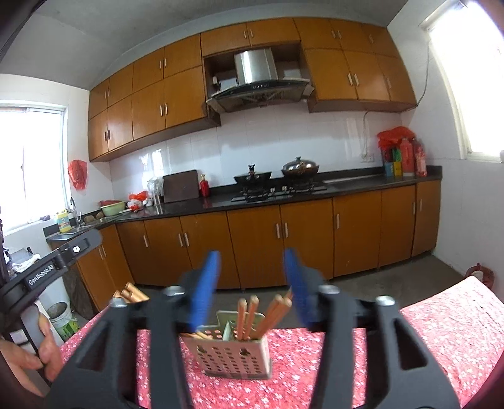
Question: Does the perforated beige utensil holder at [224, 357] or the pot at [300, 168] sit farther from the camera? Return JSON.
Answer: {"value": "pot"}

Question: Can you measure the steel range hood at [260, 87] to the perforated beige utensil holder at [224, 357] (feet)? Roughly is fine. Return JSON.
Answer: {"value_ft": 5}

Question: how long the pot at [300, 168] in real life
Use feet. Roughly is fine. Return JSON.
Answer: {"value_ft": 1}

